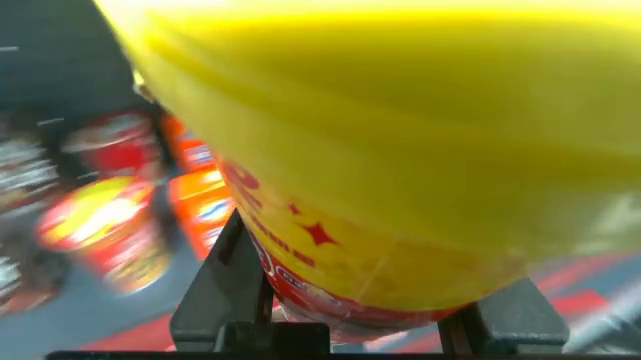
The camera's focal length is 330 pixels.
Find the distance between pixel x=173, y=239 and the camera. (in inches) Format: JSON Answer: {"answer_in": 15.9}
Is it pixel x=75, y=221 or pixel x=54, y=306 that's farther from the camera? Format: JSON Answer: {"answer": "pixel x=54, y=306"}
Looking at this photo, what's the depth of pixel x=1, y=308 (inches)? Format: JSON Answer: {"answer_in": 13.3}
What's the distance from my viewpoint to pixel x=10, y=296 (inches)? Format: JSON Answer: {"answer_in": 13.1}
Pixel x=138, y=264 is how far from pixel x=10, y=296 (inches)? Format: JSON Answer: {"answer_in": 5.3}
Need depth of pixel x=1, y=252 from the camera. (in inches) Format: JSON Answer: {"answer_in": 12.2}
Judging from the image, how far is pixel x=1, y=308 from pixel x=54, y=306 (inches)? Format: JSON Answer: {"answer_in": 1.7}
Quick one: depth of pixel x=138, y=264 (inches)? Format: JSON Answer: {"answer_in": 13.3}
